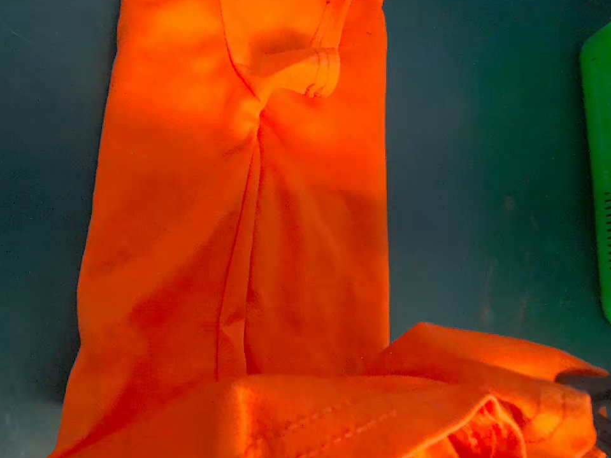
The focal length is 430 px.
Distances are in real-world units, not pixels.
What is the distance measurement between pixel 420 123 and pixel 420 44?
0.07 m

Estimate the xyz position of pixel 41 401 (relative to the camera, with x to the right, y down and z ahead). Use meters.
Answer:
(-0.138, 0.084, 0.202)

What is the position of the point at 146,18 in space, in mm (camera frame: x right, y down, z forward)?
(-94, -115, 236)

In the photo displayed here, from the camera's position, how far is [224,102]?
10.15 inches

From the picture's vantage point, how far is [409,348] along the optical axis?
7.83 inches

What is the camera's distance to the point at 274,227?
0.27m

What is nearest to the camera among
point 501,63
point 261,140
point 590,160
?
point 261,140

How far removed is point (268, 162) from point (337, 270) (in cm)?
8.1

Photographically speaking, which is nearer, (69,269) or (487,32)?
(69,269)

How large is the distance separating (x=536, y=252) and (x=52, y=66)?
44.4cm

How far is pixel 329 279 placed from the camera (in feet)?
0.94

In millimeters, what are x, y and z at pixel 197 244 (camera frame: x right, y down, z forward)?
(-63, 9, 239)

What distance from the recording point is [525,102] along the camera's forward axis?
0.47 m

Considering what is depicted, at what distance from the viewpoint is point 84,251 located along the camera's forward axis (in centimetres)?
21.5

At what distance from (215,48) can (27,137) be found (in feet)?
0.40

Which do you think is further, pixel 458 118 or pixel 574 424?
pixel 458 118

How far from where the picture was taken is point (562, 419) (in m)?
0.19

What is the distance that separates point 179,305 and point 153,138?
90 millimetres

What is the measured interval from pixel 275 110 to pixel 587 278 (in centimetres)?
39.3

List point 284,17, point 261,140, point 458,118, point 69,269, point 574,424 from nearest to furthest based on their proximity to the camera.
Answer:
point 574,424, point 69,269, point 261,140, point 284,17, point 458,118

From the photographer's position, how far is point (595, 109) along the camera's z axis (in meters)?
0.51

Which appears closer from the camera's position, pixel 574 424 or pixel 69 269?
pixel 574 424

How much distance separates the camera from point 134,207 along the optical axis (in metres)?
0.23
